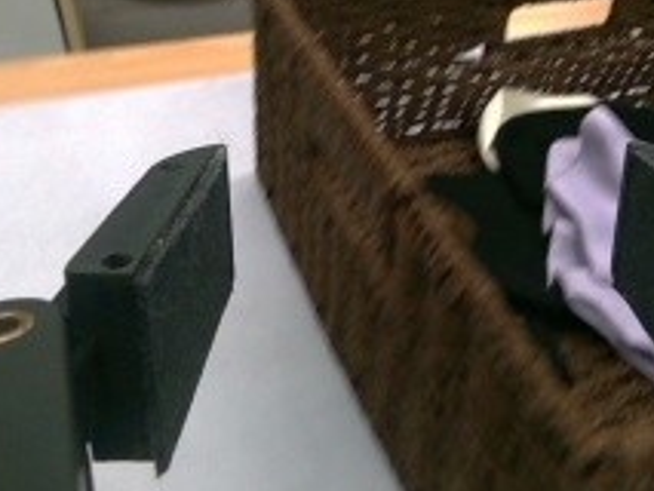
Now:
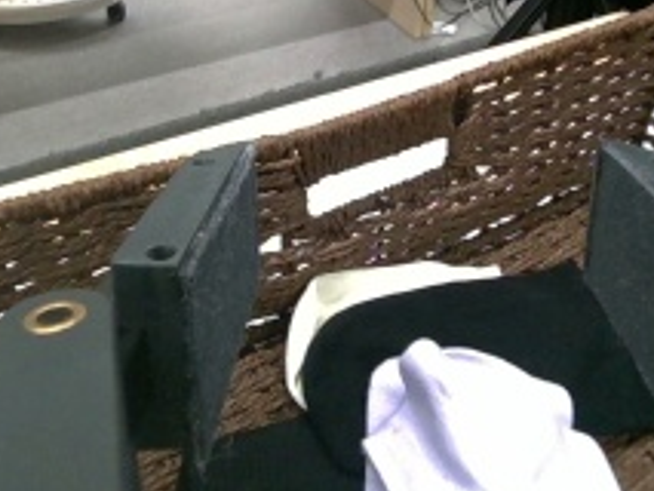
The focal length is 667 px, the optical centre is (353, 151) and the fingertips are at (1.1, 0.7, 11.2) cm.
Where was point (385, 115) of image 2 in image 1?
out of view
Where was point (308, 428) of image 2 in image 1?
[500, 179]
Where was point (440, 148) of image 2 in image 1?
[607, 5]
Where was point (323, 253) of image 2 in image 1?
[511, 68]
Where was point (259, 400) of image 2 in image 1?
[454, 169]
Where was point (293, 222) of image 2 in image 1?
[495, 35]
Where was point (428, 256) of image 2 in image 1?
[583, 94]
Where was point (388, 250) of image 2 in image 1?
[555, 81]
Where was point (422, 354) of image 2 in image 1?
[600, 116]
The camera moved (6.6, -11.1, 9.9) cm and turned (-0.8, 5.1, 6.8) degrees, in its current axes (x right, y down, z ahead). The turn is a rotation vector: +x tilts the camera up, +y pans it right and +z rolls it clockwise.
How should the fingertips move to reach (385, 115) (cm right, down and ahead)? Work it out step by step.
In image 1: out of view, so can't triangulate
Estimated depth ≈ 29.1 cm
Right of the camera = (x - centre x) * depth / focal length = (385 - 353) * 29.1 / 667 = 1.4 cm
Down from the camera = (y - centre y) * depth / focal length = (115 - 151) * 29.1 / 667 = -1.6 cm
From the fingertips = (right, down, depth) - fingertips = (1.4, -1.6, 29.1) - (1.1, 0.7, 11.2) = (0.3, -2.3, 17.9) cm
Between the fingers? no
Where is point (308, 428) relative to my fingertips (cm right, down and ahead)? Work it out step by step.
In image 1: (500, 179)
Lens distortion: small
With the camera's turn undone = (500, 179) rotated by (0.8, -5.1, -6.8) degrees = (441, 155)
Disparity in y = 155 - 428 = -273 px
Pixels from centre = 155 - 151 = 4 px
Depth = (focal length * move down - pixels from centre * move ahead) / disparity = (667 * (-11.1) - 4 * 9.9) / (-273) = (-7403.7 - 39.6) / (-273) = -7443.3 / (-273) = 27.3 cm
Right of the camera = (x - centre x) * depth / focal length = (308 - 353) * 27.3 / 667 = -1.8 cm
Down from the camera = (y - centre y) * depth / focal length = (428 - 151) * 27.3 / 667 = 11.3 cm
From the fingertips = (right, down, depth) - fingertips = (-1.8, 11.3, 27.3) - (1.1, 0.7, 11.2) = (-2.9, 10.6, 16.1) cm
Between the fingers? no
